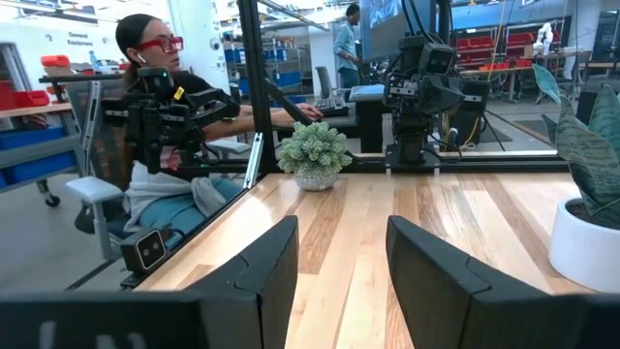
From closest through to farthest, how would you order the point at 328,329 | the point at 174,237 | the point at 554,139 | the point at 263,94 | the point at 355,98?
1. the point at 328,329
2. the point at 554,139
3. the point at 174,237
4. the point at 263,94
5. the point at 355,98

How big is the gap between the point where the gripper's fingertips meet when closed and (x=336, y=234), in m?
0.41

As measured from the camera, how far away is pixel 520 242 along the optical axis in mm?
424

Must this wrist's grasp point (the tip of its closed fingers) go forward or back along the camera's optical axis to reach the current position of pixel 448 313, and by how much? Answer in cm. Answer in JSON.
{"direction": "back", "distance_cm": 4.3}

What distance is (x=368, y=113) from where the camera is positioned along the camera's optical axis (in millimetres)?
1347

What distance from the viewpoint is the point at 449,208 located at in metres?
0.55

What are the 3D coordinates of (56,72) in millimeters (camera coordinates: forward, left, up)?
(3255, 2672, 1087)

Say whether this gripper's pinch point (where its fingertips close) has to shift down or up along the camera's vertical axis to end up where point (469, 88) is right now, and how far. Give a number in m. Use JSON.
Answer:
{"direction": "up", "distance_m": 0.174}

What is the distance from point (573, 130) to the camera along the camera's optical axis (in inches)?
13.39

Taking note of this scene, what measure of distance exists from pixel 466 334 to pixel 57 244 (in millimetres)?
2822

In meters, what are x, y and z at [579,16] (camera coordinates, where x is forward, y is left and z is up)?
(3.919, -3.354, 1.998)

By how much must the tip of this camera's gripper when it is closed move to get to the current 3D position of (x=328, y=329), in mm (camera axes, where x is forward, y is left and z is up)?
(204, -6, -134)

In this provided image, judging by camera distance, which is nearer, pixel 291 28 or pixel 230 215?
pixel 230 215

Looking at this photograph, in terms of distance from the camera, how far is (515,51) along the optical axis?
416.9 cm

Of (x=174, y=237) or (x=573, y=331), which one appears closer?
(x=573, y=331)

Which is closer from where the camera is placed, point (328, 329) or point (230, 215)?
point (328, 329)

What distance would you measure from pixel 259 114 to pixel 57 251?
6.935ft

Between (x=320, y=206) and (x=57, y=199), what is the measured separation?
341.8 cm

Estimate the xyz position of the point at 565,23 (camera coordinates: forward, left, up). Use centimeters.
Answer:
(397.1, -321.9, 194.1)

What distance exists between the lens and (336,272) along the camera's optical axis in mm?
405

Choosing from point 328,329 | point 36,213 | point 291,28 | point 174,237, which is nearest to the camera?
point 328,329

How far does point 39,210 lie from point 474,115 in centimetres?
359.7

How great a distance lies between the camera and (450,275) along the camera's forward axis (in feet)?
0.21

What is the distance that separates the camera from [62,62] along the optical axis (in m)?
3.29

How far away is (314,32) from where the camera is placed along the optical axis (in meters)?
4.45

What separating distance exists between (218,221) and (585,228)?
1.784 ft

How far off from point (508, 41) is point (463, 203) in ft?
15.30
